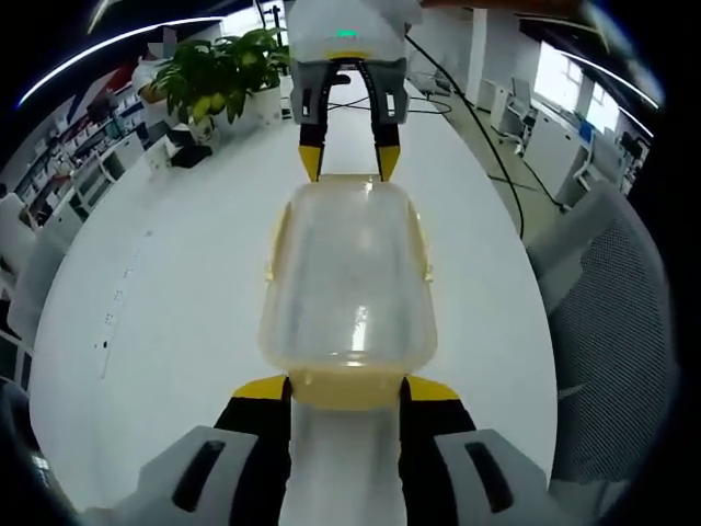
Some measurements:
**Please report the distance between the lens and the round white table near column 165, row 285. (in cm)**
Somewhere near 24 centimetres.

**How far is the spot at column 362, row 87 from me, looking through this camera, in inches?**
I'd estimate 30 inches.

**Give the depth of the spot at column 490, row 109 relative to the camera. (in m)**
Its depth is about 2.87 metres.

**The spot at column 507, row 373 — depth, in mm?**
The depth is 172 millimetres.

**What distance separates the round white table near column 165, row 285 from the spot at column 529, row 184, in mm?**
2835 millimetres or so.

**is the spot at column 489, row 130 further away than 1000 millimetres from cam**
Yes

